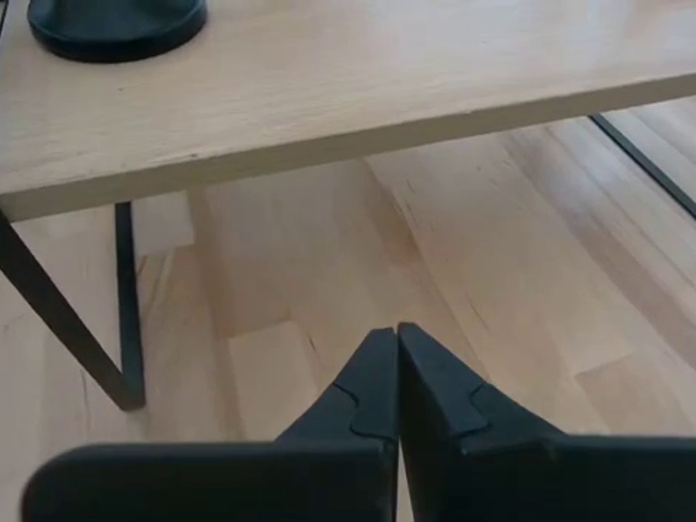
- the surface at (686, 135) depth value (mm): 403
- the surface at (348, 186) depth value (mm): 352
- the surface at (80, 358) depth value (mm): 196
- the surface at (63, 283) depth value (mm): 290
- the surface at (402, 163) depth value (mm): 370
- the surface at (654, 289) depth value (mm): 300
